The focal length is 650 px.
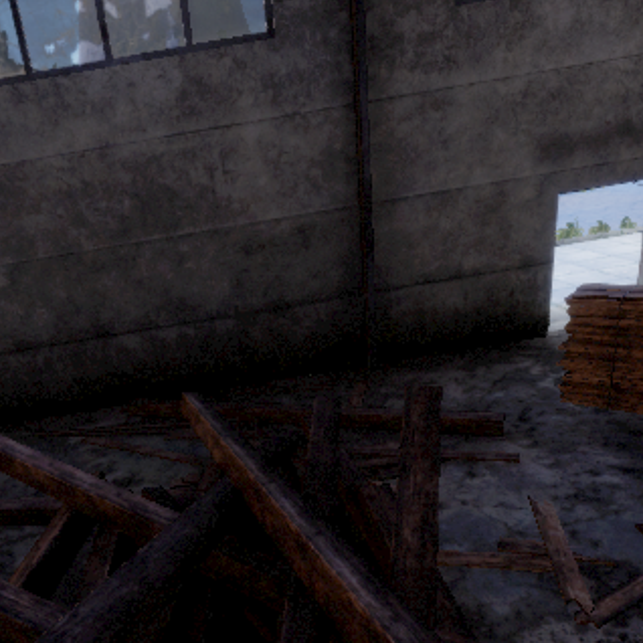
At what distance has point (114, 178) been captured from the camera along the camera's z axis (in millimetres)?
9473

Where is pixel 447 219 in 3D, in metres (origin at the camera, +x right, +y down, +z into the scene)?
(1.78, -1.42, 10.79)

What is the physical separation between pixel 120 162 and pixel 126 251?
1225 millimetres

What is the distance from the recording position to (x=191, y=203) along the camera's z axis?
9810 millimetres

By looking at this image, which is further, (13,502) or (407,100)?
(407,100)

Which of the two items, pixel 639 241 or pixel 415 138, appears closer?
pixel 415 138

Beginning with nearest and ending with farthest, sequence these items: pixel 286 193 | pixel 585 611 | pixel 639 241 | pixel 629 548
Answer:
1. pixel 585 611
2. pixel 629 548
3. pixel 286 193
4. pixel 639 241

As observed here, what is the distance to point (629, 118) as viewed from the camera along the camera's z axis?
11074 mm

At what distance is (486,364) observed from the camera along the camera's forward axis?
34.8 feet

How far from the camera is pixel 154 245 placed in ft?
32.2

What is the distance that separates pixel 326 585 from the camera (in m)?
3.02

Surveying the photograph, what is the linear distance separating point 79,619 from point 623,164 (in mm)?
10770

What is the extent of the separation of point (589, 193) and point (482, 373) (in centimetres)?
1960

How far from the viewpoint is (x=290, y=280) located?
34.2ft

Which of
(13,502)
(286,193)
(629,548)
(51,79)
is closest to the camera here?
(629,548)

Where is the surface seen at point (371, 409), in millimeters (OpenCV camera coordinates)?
(608, 1190, 8700)

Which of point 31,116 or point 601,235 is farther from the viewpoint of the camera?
point 601,235

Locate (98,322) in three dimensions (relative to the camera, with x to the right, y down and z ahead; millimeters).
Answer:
(-3496, 4, 9851)

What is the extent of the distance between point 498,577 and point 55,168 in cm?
777

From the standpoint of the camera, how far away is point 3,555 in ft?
20.1

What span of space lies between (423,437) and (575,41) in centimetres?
837

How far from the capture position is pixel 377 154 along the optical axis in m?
10.3

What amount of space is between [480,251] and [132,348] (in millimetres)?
5591
